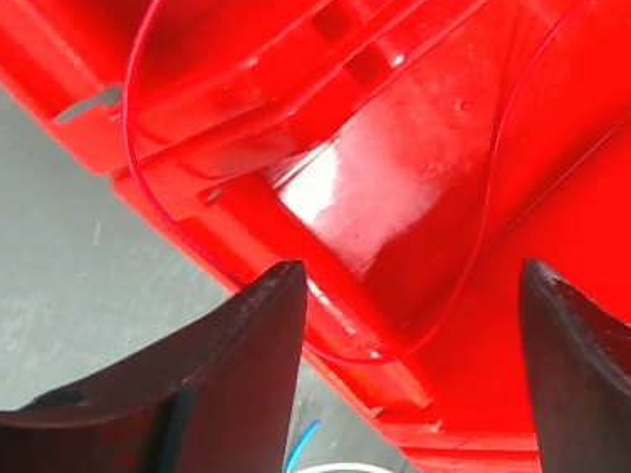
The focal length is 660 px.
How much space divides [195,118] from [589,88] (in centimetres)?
15.3

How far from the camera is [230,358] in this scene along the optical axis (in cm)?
9.5

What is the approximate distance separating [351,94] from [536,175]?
130mm

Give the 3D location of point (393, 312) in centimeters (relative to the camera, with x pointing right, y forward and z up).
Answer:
(2.7, 22.7, -2.6)

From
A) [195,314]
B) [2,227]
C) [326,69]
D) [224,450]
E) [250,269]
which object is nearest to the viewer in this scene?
[224,450]

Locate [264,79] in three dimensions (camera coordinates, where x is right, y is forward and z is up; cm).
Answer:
(-0.9, 11.4, 2.7)

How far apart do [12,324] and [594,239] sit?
6.85 inches

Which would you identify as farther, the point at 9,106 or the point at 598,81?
the point at 598,81

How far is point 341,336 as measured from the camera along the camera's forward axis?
6.98 inches

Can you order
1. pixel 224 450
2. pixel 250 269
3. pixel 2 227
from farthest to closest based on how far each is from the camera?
1. pixel 2 227
2. pixel 250 269
3. pixel 224 450

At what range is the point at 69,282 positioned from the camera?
197 millimetres

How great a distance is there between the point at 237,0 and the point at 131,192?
0.05 m

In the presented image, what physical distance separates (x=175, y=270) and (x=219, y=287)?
0.01 meters

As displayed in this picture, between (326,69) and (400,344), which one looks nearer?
(326,69)

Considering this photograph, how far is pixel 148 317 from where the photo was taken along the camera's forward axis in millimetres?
207

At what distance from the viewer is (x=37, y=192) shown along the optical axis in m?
0.19

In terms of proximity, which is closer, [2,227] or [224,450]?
[224,450]

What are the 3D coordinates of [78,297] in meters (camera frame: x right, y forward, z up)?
(-0.067, 0.199, -0.017)

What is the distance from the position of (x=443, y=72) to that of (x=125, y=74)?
0.10 metres

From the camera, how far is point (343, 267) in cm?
20.0

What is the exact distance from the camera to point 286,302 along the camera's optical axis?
13.1 centimetres

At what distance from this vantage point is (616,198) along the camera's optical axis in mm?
205

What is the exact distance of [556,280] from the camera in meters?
0.12
